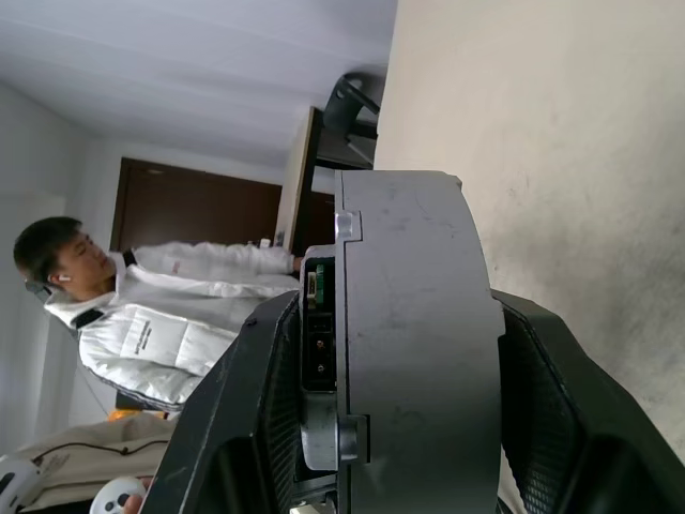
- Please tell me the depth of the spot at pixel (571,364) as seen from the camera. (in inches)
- about 2.6 inches
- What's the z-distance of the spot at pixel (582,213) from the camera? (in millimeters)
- about 232 millimeters
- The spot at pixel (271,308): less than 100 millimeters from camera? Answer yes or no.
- yes
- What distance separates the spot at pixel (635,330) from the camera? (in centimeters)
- about 18.9 centimeters
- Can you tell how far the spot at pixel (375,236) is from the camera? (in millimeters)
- about 82 millimeters
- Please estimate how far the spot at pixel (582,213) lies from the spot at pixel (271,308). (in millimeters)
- about 214 millimeters
